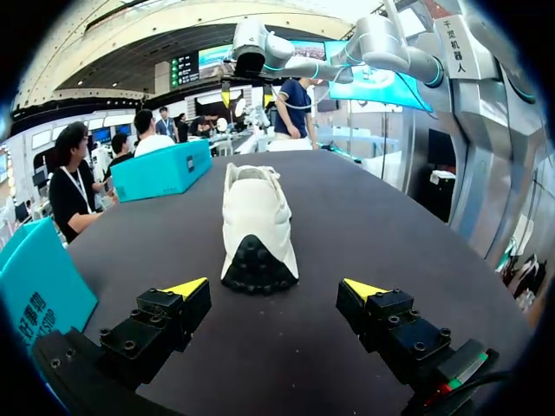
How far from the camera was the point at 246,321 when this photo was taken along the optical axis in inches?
6.33

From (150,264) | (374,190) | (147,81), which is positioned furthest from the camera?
(147,81)

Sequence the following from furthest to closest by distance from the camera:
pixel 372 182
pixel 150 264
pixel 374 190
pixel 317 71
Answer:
pixel 317 71
pixel 372 182
pixel 374 190
pixel 150 264

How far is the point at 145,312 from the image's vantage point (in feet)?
0.183

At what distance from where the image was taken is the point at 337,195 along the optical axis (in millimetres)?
434

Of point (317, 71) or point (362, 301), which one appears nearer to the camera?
point (362, 301)

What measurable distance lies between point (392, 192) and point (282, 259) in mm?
422

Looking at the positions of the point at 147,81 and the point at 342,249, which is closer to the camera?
the point at 342,249

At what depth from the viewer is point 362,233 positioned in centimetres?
28.5

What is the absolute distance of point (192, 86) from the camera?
18.037 feet

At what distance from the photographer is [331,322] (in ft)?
0.498

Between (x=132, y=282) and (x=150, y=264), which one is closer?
(x=132, y=282)

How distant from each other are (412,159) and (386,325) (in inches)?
77.84

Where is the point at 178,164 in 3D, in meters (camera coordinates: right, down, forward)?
(-0.292, -0.144, 0.481)

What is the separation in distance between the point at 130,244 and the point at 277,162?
2.196 ft

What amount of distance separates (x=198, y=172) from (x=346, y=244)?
0.592m

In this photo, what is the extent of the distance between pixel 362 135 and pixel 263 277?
242.9 cm

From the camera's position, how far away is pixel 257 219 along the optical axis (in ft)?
0.574

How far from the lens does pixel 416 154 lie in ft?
4.555

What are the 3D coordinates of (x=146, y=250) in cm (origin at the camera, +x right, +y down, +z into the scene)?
(-22.7, 6.8, 26.1)

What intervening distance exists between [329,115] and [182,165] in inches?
227.42

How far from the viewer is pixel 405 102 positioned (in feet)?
3.647

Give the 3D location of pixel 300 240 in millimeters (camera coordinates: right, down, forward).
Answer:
(38, 44, 282)
